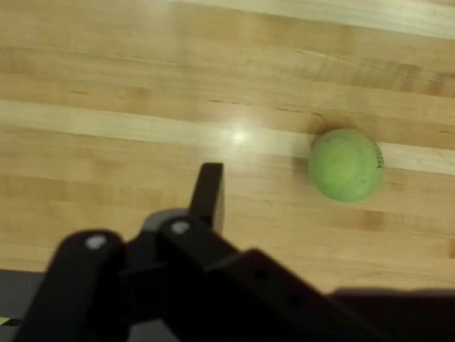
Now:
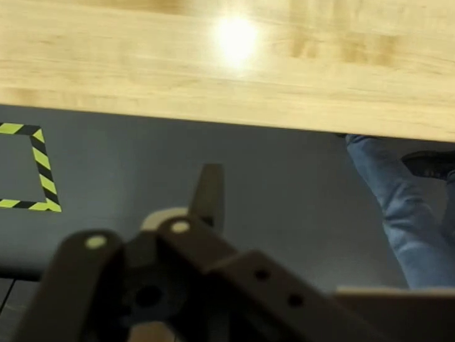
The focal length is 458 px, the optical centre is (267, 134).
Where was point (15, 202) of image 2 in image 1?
hidden
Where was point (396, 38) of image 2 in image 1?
out of view
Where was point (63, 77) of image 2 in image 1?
hidden
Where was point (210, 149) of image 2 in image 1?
hidden
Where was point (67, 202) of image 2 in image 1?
hidden
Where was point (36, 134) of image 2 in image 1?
hidden
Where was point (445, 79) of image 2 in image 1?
out of view
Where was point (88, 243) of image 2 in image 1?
on the gripper
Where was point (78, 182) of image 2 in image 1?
hidden
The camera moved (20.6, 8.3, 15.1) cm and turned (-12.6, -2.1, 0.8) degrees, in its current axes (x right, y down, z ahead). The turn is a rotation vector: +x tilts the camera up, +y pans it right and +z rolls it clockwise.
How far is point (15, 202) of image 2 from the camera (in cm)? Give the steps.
Match in image 1: hidden, so can't triangulate
Depth by eye ≈ 174.3 cm
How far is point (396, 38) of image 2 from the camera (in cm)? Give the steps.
Match in image 1: out of view, so can't triangulate
Depth by eye ≈ 35.2 cm
